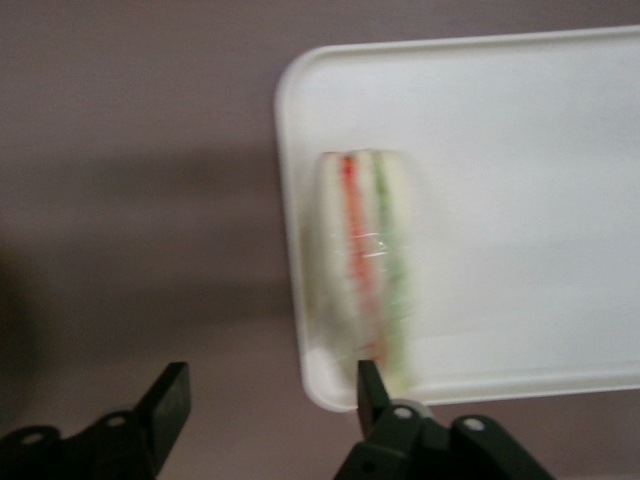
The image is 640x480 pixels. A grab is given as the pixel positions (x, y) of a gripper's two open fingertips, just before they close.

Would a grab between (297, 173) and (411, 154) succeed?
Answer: No

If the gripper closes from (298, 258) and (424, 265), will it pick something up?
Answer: Yes

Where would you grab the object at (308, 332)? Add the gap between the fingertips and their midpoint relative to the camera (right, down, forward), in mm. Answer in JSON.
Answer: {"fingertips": [[306, 275], [416, 327]], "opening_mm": 89, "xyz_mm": [28, 40, 270]}

